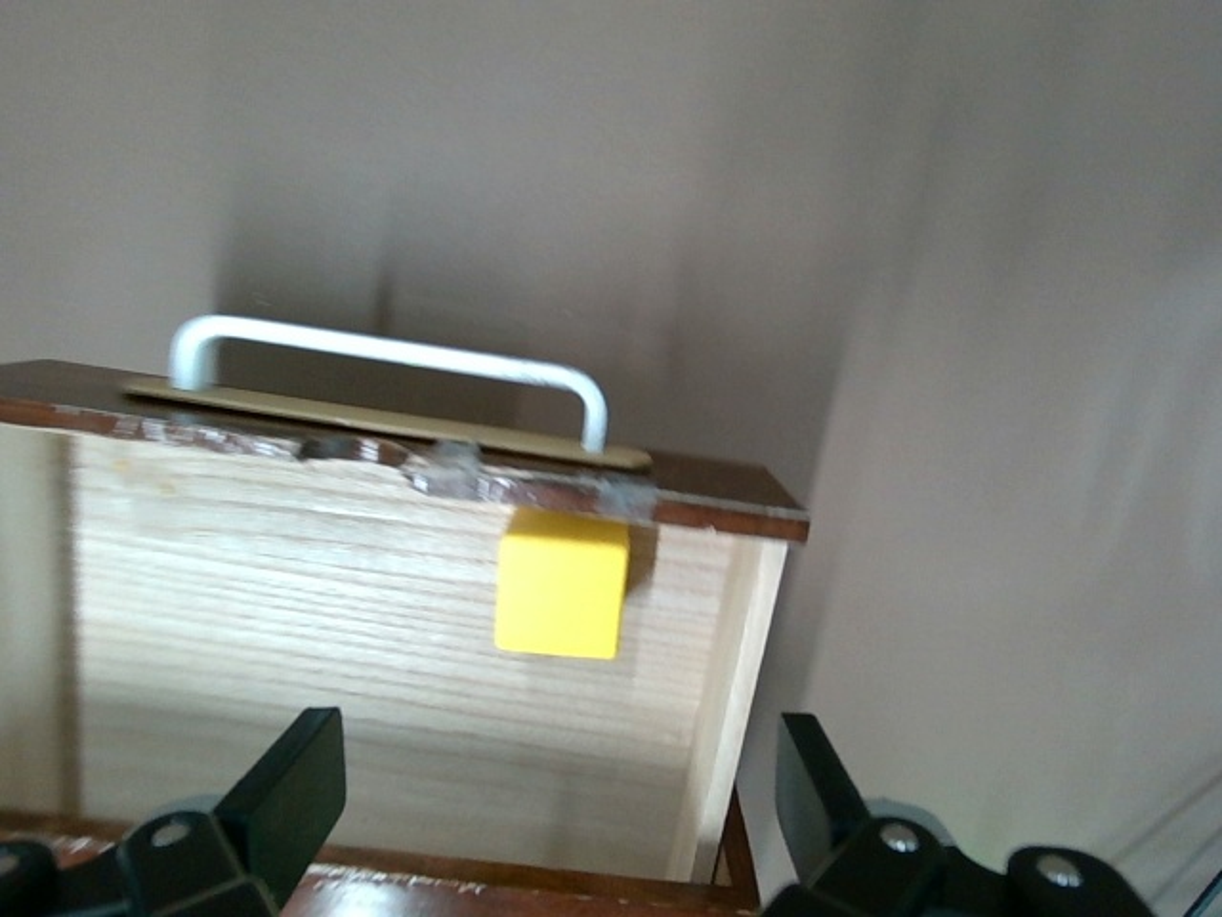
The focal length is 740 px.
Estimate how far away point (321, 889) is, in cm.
30.6
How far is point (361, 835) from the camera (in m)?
0.374
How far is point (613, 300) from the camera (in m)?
0.415
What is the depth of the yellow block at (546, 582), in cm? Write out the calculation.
True size ≈ 4.8 cm
Edges: (498, 578), (622, 589)
Apparent size = sqrt((622 - 498)^2 + (589 - 578)^2) = 124 px
Depth = focal length * true size / apparent size = 740 * 4.8 / 124 = 28.6 cm
